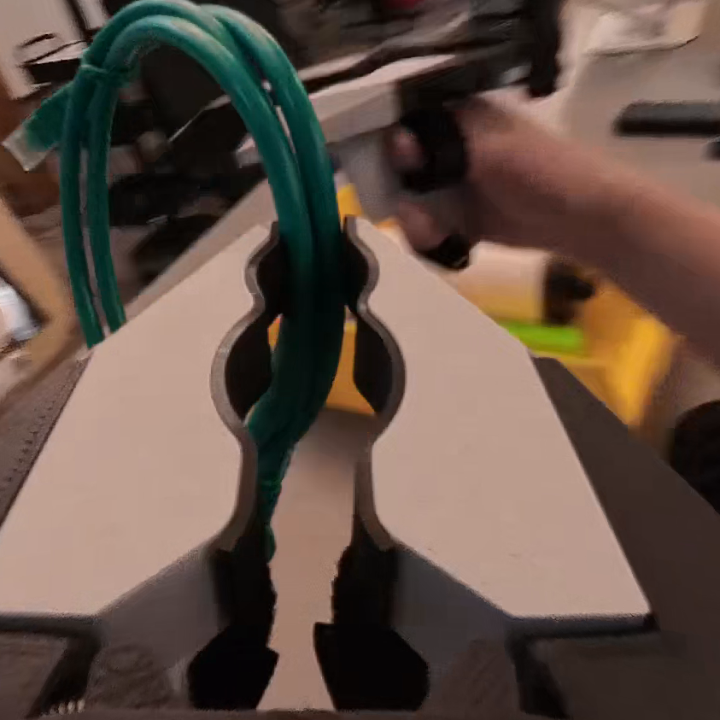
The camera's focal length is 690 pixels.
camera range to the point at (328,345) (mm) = 137
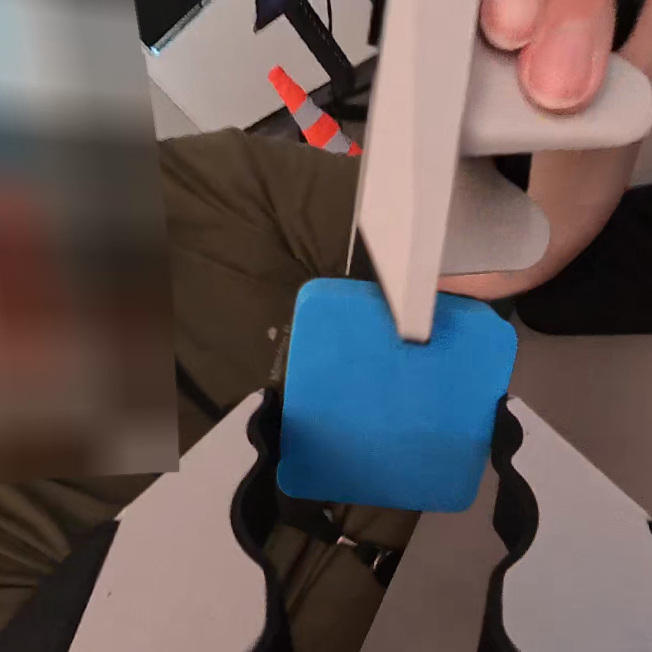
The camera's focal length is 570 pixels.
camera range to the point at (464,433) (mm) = 126
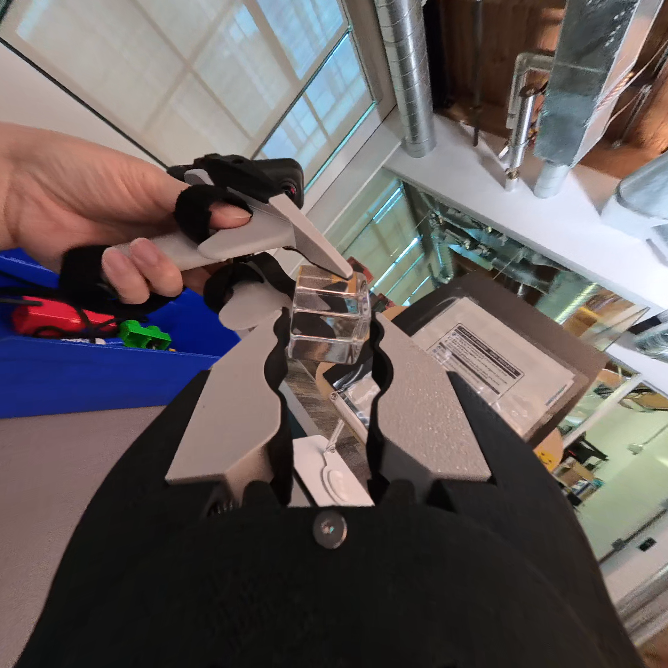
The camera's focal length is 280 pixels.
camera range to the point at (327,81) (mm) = 2759
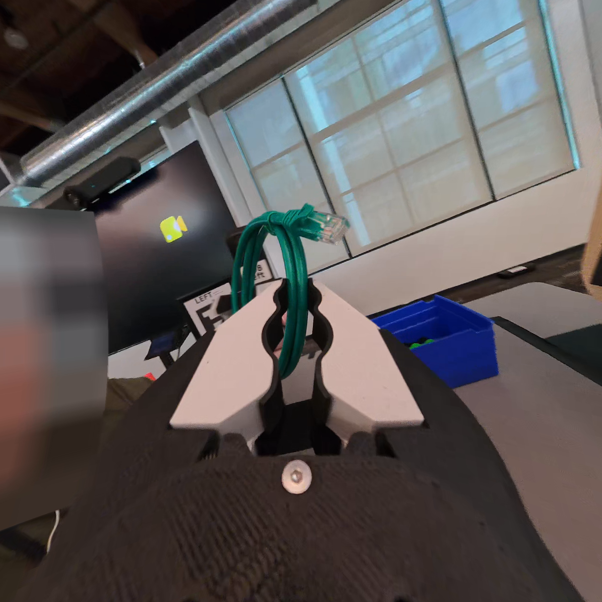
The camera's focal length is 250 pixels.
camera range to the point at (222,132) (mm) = 2805
